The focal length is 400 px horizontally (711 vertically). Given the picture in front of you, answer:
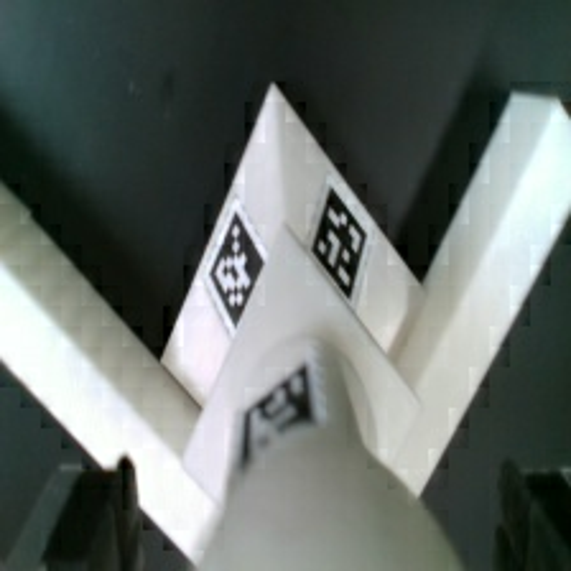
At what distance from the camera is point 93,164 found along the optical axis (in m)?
0.175

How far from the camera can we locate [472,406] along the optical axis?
0.656 ft

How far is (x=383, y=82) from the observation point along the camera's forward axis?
0.173 metres

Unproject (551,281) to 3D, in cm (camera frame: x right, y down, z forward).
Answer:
(12.4, 0.0, 19.1)

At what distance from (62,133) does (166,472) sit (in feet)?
0.303

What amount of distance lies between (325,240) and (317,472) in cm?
9.9

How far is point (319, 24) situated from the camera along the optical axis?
0.168m

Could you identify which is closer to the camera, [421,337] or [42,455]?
[421,337]

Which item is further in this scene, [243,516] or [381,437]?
[381,437]

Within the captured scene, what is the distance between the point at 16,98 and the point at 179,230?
0.239 feet

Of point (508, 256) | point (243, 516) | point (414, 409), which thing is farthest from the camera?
point (508, 256)

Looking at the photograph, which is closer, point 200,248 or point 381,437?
point 381,437

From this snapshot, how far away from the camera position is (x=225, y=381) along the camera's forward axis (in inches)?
4.97

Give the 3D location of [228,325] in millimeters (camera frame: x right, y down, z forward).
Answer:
(-26, 10, 168)

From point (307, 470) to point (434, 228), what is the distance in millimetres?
134

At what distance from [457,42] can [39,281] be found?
7.07 inches

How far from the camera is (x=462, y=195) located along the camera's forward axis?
182 mm

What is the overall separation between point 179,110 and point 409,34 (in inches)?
3.89

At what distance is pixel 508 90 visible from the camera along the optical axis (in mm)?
175

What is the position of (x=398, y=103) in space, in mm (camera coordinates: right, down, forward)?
(47, -43, 175)

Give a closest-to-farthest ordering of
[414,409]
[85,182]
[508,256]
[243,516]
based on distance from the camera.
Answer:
[243,516] → [414,409] → [508,256] → [85,182]

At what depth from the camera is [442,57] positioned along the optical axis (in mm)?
172

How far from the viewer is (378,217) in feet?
0.598
